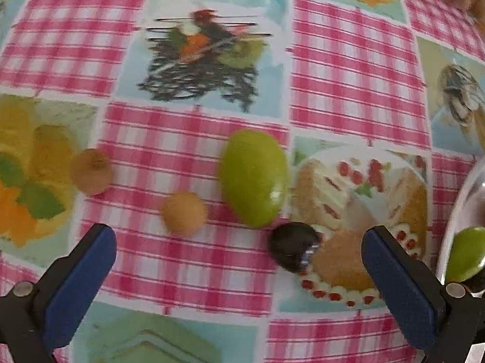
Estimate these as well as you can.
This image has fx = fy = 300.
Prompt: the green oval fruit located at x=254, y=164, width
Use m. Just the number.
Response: 0.037

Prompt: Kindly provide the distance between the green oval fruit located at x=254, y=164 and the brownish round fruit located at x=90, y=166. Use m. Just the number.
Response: 0.091

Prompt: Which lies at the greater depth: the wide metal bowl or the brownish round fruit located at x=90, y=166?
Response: wide metal bowl

